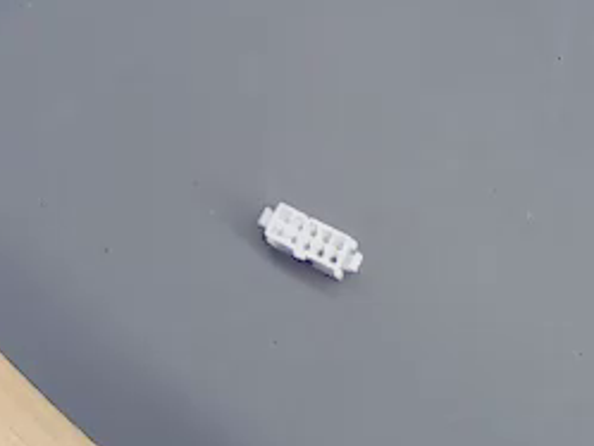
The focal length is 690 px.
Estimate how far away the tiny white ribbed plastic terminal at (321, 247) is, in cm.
19.4
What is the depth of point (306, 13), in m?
0.22
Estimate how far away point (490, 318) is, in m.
0.20
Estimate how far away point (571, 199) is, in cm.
19.9
